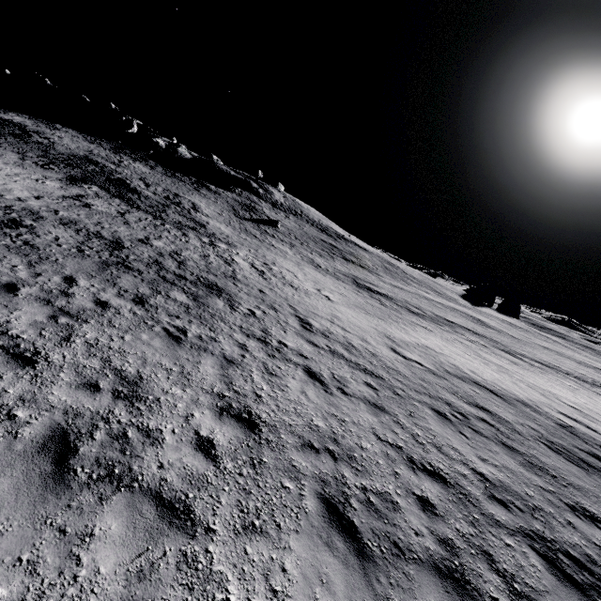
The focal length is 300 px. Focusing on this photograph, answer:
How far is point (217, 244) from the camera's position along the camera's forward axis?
23047mm

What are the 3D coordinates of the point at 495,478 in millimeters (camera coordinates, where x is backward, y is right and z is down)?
(-6957, 4511, 4120)

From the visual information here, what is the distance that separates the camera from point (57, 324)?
6.72 m

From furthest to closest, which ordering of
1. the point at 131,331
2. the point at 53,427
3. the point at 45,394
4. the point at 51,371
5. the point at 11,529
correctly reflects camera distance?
the point at 131,331
the point at 51,371
the point at 45,394
the point at 53,427
the point at 11,529

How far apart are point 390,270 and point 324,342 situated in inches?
1832

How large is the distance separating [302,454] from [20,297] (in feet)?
25.0

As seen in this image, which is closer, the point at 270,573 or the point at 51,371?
the point at 270,573

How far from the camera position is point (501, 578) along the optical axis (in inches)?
181

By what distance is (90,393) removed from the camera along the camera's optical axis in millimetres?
5129

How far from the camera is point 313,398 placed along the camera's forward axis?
7492mm

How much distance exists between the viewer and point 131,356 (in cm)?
654

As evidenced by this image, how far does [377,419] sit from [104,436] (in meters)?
5.91

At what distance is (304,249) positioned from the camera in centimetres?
3972

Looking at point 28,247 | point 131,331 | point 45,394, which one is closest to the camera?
point 45,394

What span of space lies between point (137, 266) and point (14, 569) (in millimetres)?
11343

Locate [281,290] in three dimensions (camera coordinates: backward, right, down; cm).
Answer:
(-1745, -112, -57)

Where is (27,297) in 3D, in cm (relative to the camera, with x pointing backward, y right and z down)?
(-739, -671, -8)

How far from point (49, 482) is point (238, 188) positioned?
60944 mm

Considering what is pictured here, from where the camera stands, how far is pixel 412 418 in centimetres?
832

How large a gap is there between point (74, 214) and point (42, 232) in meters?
5.35

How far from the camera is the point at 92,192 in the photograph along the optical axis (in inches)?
951

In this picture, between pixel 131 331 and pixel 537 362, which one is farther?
pixel 537 362

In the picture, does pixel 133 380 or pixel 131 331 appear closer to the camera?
pixel 133 380
